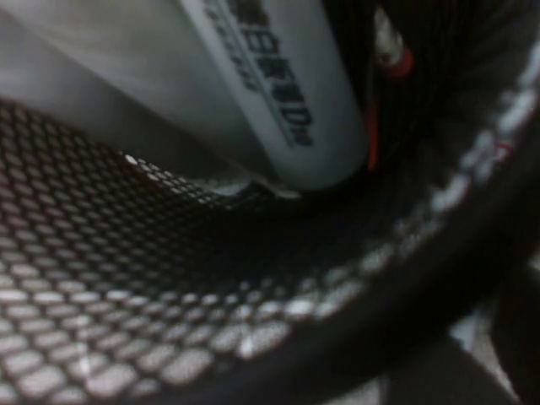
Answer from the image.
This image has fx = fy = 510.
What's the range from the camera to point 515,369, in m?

0.10 m from the camera.

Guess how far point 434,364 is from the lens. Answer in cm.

It's roughly 7 cm from the lens.

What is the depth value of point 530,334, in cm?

The depth is 10 cm.

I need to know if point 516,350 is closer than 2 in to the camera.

no

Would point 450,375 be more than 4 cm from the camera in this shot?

yes

